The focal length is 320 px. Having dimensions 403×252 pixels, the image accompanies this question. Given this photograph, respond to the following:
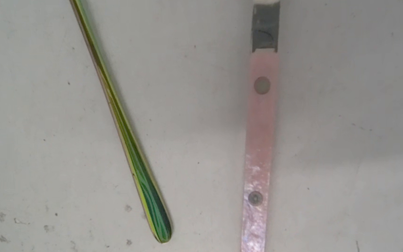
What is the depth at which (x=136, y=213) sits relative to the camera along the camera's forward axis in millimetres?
164

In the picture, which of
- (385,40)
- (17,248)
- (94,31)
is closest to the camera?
(385,40)

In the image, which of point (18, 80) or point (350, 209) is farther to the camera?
point (18, 80)

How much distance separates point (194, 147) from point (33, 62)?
0.093 m

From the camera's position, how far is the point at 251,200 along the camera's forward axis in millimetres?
147

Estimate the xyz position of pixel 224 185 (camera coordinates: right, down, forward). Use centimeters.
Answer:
(1.1, 2.8, 15.3)

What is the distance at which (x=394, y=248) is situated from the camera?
0.138m

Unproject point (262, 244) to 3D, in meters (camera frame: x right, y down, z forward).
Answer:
(0.030, 0.054, 0.147)

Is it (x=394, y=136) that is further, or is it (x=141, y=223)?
(x=141, y=223)

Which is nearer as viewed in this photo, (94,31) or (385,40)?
(385,40)

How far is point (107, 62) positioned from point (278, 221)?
11.0cm

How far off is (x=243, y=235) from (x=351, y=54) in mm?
88

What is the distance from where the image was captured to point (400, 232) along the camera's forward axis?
137 millimetres

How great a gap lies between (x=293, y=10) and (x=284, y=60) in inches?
0.73

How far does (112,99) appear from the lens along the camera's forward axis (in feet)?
0.524

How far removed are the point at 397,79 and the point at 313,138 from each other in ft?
0.128

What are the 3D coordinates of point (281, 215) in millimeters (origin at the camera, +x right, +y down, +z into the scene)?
(38, 40, 148)

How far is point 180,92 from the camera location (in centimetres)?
15.4

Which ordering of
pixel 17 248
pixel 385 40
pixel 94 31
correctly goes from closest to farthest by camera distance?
pixel 385 40 → pixel 94 31 → pixel 17 248

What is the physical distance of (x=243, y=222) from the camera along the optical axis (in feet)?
0.488

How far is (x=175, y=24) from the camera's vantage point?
152 millimetres

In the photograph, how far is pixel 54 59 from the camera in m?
0.166

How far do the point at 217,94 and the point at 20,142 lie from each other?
11.1 centimetres
